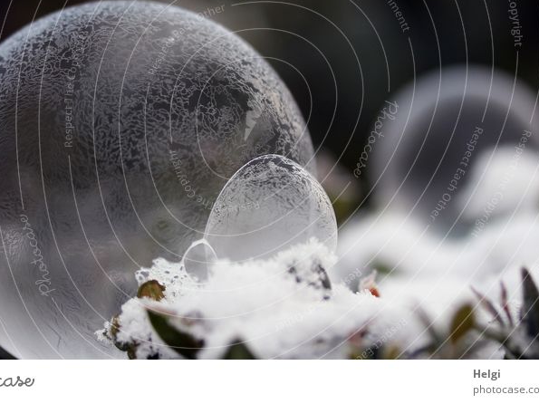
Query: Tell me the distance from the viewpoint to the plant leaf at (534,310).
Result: Its depth is about 8.2in.
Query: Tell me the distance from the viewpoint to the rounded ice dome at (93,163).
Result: Its depth is about 8.4in.
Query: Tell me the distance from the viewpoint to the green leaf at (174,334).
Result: Its depth is about 8.0in.
